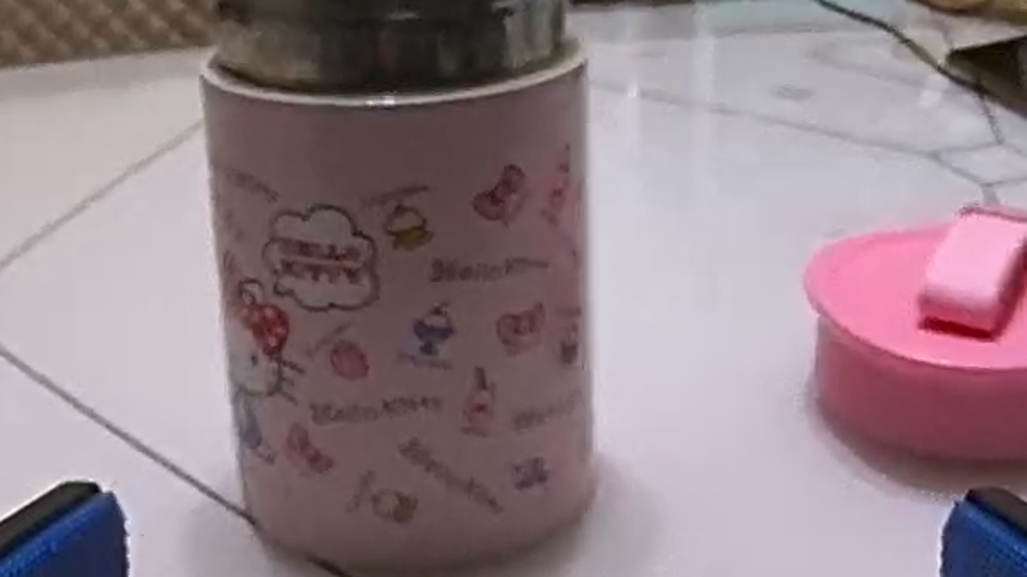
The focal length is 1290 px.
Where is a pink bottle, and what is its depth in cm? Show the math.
Location: (409, 290)
Edges: (217, 258), (587, 238)
Apparent span = sqrt((587 - 217)^2 + (258 - 238)^2) = 371 px
Physical span ≈ 7.8 cm
Distance from the camera = focal length * physical span / apparent span = 1290 * 7.8 / 371 = 27.1 cm
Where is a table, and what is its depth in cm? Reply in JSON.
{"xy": [700, 153], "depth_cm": 54.7}
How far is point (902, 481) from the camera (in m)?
0.31
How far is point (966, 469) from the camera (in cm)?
30.7
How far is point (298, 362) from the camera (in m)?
0.26
